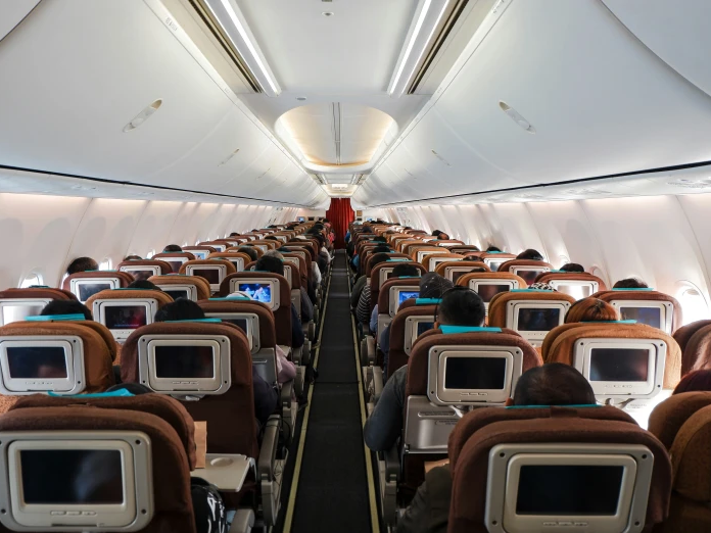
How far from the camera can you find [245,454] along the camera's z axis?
10.7 ft

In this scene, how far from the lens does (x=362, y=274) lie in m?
11.3

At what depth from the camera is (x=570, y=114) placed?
346 centimetres

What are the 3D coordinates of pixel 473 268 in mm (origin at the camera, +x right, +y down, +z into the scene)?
(1580, 20, 7211)

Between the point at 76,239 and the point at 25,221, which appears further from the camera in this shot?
the point at 76,239

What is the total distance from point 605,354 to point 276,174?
10.7 meters

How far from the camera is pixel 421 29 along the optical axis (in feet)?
12.6

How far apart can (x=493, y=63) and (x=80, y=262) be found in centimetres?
661

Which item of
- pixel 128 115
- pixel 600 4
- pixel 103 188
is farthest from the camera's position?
pixel 103 188

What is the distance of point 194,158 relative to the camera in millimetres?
6739

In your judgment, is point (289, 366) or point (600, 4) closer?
point (600, 4)

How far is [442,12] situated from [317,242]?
1191cm

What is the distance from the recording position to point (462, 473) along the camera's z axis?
165 centimetres

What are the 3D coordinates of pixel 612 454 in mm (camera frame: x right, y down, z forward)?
(777, 571, 1640)

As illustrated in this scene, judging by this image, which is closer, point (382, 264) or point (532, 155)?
point (532, 155)

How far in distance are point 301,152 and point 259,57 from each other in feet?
35.4

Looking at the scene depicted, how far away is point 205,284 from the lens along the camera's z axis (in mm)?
6030

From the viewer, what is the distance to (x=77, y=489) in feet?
5.71

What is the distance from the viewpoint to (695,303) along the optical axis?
6.57 meters

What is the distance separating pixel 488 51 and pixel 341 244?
33.1 m

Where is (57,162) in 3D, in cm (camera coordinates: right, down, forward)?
(-246, -86, 435)

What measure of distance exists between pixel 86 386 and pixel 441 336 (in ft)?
7.13

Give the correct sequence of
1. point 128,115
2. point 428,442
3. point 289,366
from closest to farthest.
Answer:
point 428,442
point 128,115
point 289,366
